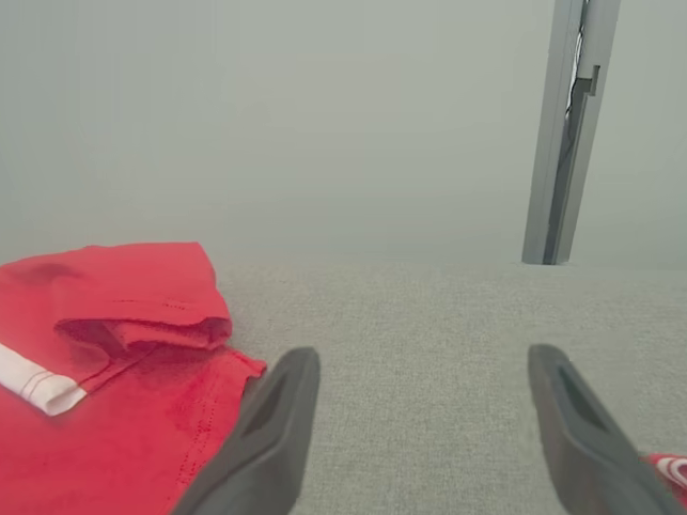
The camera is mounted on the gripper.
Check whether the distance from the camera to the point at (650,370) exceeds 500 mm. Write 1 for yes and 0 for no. 0
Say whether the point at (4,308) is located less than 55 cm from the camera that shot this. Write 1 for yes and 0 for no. 1
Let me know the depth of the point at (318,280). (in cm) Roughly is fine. Estimated at 43 cm.
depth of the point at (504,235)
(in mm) The depth is 738 mm.
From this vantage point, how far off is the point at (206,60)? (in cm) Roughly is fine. Roughly 71 cm.
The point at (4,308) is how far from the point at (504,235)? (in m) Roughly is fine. roughly 0.60 m
